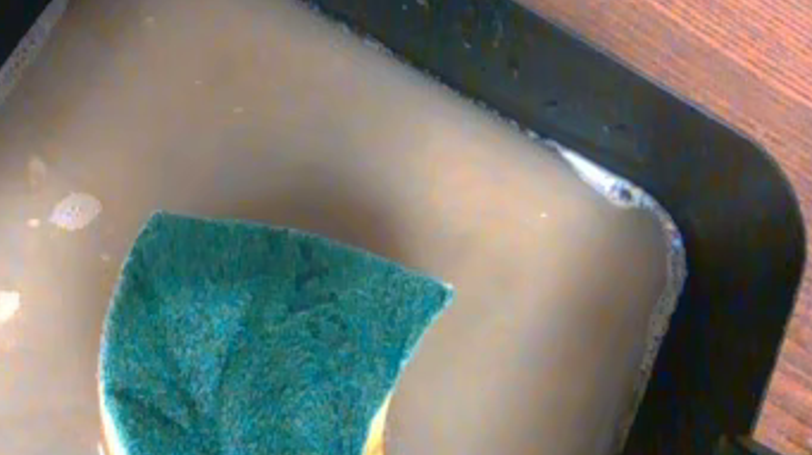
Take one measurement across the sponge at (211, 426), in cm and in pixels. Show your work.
Actual size: about 5.5 cm
Edge pixels: (104, 424), (382, 430)
Apparent size = sqrt((382 - 104)^2 + (430 - 424)^2) = 278 px
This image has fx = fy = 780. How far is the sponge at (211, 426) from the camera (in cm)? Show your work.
Distance from the camera = focal length * actual size / apparent size = 780 * 5.5 / 278 = 15.4 cm
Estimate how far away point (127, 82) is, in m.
0.19
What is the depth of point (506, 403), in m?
0.19
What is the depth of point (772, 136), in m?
0.23
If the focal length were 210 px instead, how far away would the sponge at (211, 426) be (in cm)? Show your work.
Distance from the camera = focal length * actual size / apparent size = 210 * 5.5 / 278 = 4.2 cm
